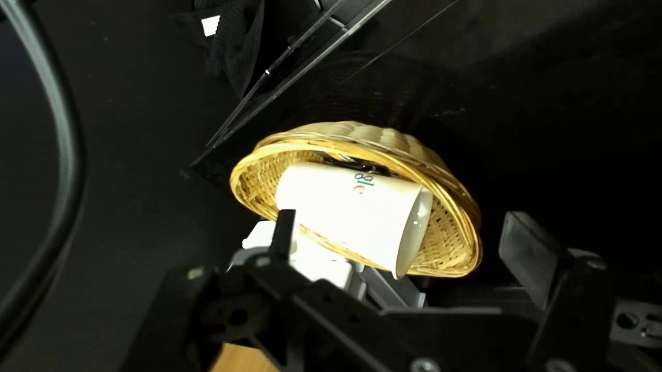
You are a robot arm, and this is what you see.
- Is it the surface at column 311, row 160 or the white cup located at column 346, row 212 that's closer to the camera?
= white cup located at column 346, row 212
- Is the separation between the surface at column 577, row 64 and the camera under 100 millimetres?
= No.
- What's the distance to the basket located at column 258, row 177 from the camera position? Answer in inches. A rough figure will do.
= 15
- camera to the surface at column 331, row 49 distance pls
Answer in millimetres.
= 302
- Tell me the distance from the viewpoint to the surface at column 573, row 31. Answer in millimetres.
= 223
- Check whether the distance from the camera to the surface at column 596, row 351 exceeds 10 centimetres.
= No.
